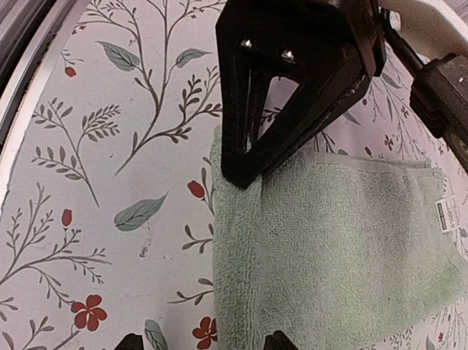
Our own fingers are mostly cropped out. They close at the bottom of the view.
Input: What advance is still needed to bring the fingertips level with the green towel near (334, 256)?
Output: 76 mm.
